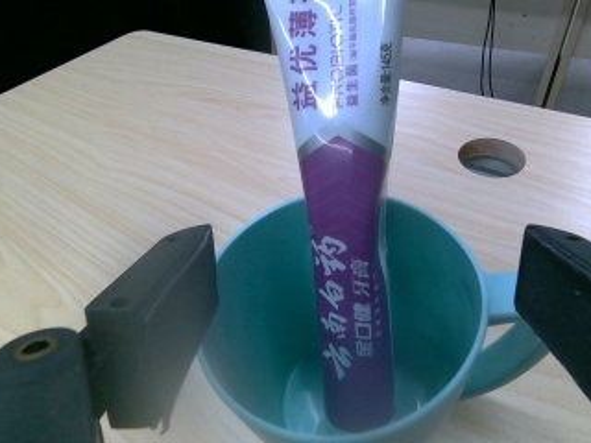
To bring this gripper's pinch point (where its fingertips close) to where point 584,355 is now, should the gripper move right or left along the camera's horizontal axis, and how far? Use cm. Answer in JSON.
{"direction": "right", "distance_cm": 3.5}

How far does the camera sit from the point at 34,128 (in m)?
0.448

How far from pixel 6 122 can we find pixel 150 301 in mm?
508

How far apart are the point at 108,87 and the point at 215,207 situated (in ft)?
0.920

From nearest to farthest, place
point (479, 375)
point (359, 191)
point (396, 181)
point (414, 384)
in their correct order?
point (359, 191) < point (479, 375) < point (414, 384) < point (396, 181)

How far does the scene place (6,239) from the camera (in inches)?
12.86

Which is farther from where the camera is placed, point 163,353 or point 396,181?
point 396,181

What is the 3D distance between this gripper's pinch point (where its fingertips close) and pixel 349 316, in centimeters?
2.9

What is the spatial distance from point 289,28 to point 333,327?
9.2cm

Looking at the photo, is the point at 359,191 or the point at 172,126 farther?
the point at 172,126

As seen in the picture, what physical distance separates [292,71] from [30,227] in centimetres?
30.1

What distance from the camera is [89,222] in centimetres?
32.4

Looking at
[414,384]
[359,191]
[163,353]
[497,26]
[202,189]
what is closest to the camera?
[163,353]

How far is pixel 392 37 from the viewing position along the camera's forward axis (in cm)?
10.7

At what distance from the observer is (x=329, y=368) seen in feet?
0.460

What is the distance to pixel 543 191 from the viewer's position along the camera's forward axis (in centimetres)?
26.6

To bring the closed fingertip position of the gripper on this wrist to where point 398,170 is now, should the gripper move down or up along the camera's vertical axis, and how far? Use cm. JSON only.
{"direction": "up", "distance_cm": 4.6}

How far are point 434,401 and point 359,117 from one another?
0.076m

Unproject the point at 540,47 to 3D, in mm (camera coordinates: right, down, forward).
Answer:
(725, -518, 1120)

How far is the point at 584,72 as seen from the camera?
110.8cm

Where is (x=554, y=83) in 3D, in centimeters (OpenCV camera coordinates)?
(79.2, -42.1, 115.1)

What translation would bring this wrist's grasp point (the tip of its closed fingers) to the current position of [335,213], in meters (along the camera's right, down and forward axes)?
(-0.007, -0.009, 0.007)

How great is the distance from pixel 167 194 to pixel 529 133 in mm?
296

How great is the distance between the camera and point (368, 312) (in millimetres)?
127

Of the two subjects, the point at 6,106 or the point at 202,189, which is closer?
the point at 202,189

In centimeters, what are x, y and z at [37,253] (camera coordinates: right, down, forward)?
(-18.7, 2.4, 30.9)

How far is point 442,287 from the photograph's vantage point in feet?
0.462
